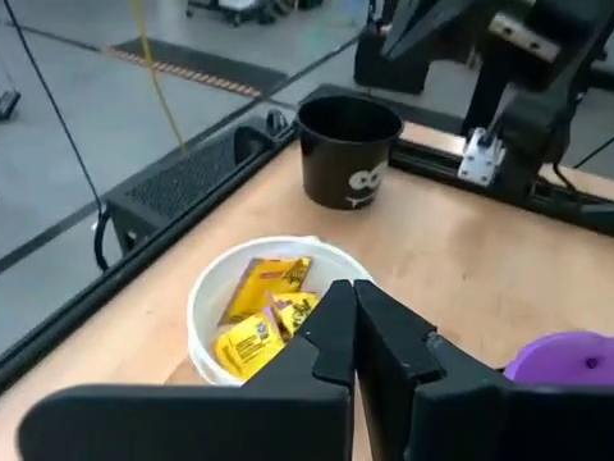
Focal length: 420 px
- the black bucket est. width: 11.9 cm
